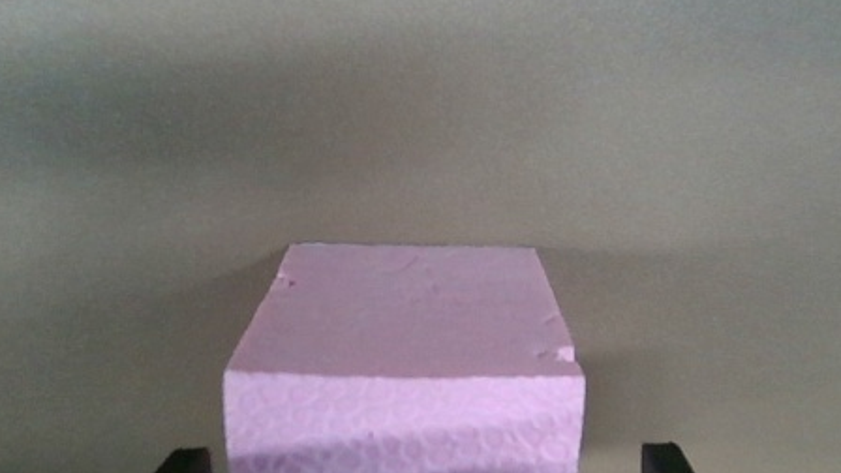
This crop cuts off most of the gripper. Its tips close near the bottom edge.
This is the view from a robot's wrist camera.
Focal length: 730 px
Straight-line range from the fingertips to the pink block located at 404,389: 52 mm.
